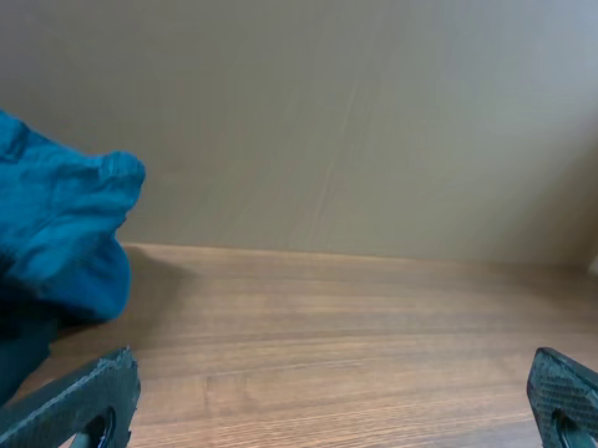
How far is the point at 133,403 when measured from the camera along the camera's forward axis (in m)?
0.099

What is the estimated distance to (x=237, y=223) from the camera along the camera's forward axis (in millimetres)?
649

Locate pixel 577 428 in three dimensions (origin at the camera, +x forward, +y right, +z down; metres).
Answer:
(0.075, 0.056, 0.041)

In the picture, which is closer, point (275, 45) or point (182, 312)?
point (182, 312)

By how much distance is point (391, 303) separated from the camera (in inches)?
23.64

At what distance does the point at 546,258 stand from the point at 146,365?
33.93 inches

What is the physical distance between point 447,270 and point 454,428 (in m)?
0.405

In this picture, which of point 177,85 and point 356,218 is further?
point 356,218

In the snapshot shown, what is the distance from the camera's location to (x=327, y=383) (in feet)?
1.381

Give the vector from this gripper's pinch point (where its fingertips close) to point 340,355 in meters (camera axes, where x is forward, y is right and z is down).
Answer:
(0.373, 0.041, 0.119)

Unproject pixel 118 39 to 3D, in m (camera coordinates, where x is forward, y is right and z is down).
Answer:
(0.502, -0.213, -0.221)

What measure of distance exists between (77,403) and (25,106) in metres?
0.545

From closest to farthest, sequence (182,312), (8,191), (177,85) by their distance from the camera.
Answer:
(8,191) → (182,312) → (177,85)

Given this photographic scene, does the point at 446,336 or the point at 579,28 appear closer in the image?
the point at 446,336

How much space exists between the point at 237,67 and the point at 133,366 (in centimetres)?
51.2

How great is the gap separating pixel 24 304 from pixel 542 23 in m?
0.782

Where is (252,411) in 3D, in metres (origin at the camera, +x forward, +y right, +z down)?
(0.371, -0.042, 0.171)

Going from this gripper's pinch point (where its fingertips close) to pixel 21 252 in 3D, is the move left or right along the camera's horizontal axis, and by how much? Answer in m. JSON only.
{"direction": "left", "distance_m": 0.207}

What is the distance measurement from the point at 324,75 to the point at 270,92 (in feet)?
0.268

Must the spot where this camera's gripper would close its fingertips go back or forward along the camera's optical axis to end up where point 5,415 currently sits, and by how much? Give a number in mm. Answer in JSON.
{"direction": "back", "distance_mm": 27}

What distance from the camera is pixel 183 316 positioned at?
0.481 m

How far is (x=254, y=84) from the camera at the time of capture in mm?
563

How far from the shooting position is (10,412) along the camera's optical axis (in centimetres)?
6.8

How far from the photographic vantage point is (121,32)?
50.0 centimetres

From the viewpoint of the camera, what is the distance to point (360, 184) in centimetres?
67.4

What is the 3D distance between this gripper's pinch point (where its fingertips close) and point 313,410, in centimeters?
32.4

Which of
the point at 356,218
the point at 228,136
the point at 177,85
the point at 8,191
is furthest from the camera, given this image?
the point at 356,218
